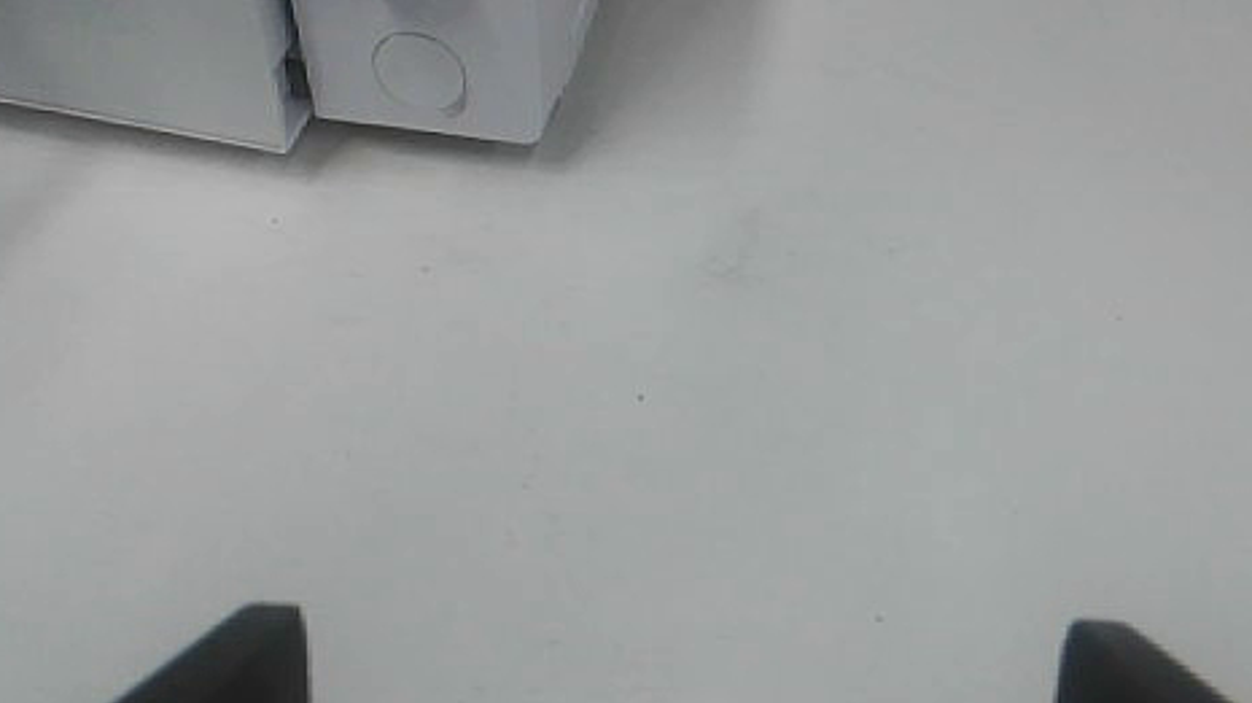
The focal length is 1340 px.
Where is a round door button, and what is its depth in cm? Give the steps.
Position in the image: (415, 68)
Edges: (375, 74), (464, 74)
Span in pixels = 464 - 375 = 89 px
True span ~ 3.5 cm
Depth = focal length * true span / span in pixels = 1340 * 3.5 / 89 = 52.7 cm
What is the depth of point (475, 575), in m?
0.408
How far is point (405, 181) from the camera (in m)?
0.532
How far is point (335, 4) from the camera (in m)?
0.496
